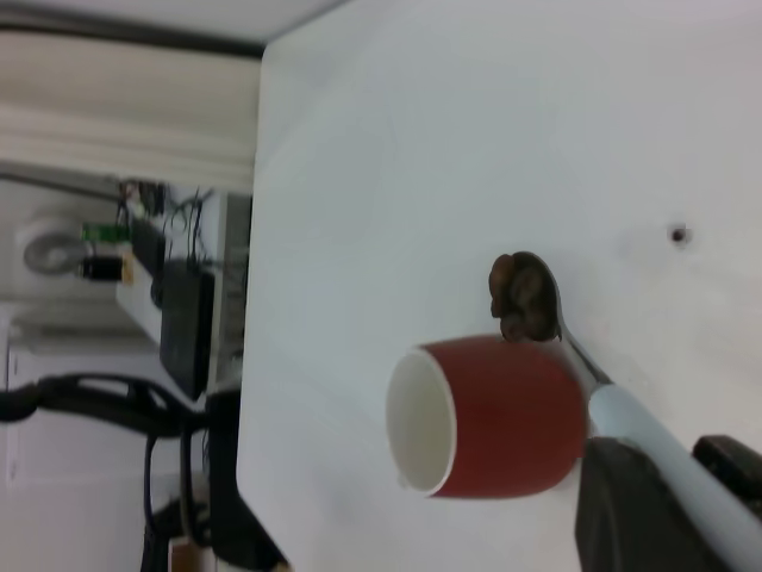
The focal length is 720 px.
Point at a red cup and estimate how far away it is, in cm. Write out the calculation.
Pixel: (488, 417)
Opposite edges: (486, 335), (486, 498)
Size in pixels = 498 - 335 = 163 px
True size ≈ 8.5 cm
Depth = focal length × true size / size in pixels = 720 × 8.5 / 163 = 37.5 cm
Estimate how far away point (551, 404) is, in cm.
37.4
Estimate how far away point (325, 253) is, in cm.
70.0
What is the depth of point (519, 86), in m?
0.443
